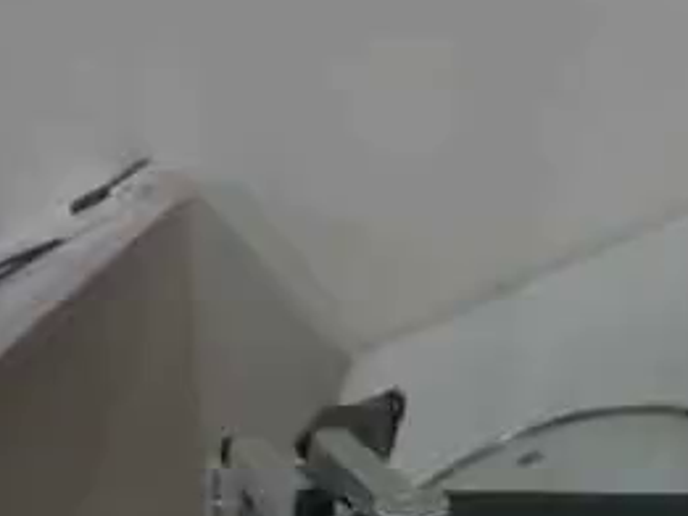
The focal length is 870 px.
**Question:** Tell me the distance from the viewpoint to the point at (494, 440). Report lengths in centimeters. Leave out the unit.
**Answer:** 55.7

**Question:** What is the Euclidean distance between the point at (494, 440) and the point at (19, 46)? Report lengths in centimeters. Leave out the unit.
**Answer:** 50.6

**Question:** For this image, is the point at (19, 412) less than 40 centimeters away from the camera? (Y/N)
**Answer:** N

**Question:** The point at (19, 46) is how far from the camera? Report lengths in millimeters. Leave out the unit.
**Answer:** 769

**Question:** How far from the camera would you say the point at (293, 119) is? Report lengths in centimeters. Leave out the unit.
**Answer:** 73.3

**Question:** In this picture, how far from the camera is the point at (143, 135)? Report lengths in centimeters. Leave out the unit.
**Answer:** 77.5

